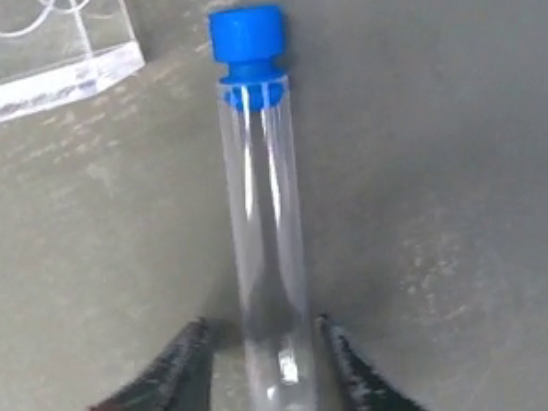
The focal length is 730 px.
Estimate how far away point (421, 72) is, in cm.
13.3
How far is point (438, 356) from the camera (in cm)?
15.3
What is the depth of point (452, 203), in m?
0.142
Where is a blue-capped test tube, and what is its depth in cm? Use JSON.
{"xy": [251, 32], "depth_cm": 12.5}
